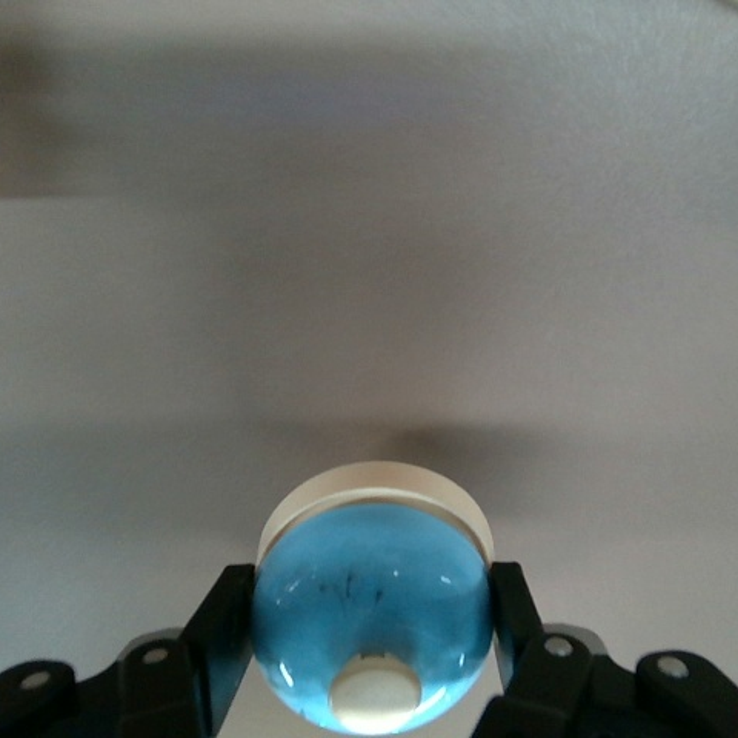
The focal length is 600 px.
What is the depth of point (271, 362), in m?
0.164
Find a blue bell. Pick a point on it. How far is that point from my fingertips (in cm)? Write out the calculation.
Where the fingertips would meet: pixel (372, 587), depth ≈ 16.4 cm
Blue bell: pixel (372, 614), depth ≈ 12.3 cm
Ahead = object depth - fingertip depth = 12.3 - 16.4 = -4.1 cm
Right of the fingertips ≈ 0.3 cm
Down from the fingertips ≈ -0.9 cm
Straight-line distance = sqrt(ahead^2 + right^2 + down^2) = sqrt((-4.1)^2 + 0.3^2 + (-0.9)^2) = 4.2 cm
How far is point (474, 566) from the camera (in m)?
0.134
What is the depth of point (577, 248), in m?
0.148
